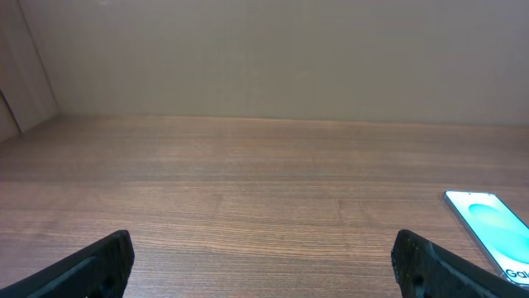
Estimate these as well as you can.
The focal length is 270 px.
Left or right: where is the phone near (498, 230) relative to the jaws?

Right for the phone near (498, 230).

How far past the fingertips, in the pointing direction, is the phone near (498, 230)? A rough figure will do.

Around 18 cm forward.

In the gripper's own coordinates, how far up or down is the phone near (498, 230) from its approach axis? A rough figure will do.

It's 16 cm down.

